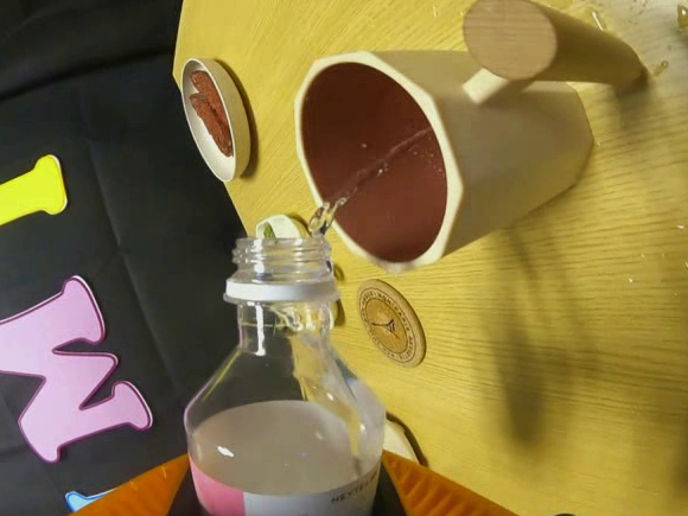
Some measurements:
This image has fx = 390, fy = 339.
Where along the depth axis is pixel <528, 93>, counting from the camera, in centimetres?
Estimated at 10 cm.

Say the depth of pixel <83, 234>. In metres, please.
Looks like 0.62 m.

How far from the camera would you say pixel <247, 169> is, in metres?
The depth is 0.51 m.

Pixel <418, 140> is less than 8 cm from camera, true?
no

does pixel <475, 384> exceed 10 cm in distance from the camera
yes

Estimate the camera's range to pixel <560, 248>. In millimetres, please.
It's about 181 mm away.

